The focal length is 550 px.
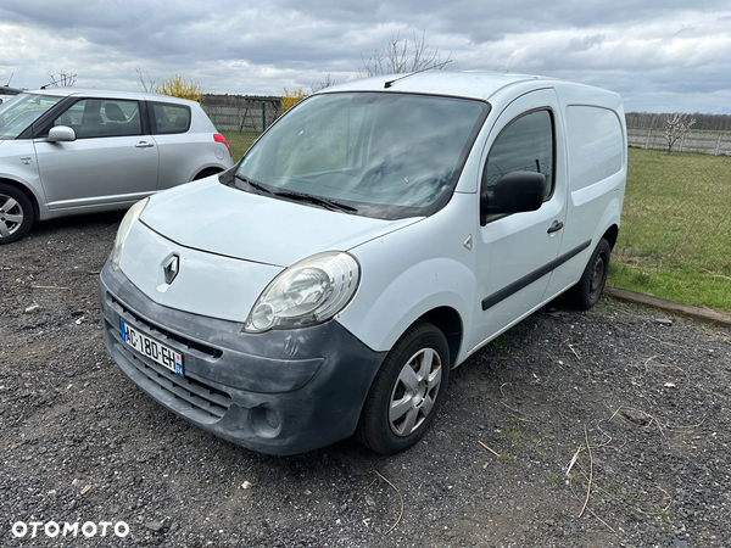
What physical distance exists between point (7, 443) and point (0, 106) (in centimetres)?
548

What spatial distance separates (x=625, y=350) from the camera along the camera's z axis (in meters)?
4.14

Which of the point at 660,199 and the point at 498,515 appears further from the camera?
the point at 660,199

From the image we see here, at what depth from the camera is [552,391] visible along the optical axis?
348 cm

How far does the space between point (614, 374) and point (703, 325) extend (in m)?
1.55

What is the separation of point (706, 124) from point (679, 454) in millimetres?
61841

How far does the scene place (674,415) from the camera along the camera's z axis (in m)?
3.30

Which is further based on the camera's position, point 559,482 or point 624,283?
point 624,283

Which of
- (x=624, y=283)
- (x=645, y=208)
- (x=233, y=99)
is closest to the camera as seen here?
(x=624, y=283)

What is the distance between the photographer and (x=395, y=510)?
238cm

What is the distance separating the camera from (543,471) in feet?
8.87

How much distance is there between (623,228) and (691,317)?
3.80m

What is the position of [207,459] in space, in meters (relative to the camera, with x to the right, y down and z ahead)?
(-0.75, 0.88, 2.60)

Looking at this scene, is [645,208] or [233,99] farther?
[233,99]

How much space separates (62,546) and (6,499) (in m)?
0.40

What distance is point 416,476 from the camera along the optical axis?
2.59 metres

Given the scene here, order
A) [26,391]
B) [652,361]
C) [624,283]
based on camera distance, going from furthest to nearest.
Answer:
[624,283], [652,361], [26,391]

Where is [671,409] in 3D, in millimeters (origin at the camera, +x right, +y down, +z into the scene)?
(1872, 830, 3367)

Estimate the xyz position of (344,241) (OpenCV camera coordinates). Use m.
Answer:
(-0.09, -0.14, 2.36)

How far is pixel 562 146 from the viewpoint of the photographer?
11.9ft

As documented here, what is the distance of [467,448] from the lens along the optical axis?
2.84 metres

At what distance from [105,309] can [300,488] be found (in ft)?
4.36

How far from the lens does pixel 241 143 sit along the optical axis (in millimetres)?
21125
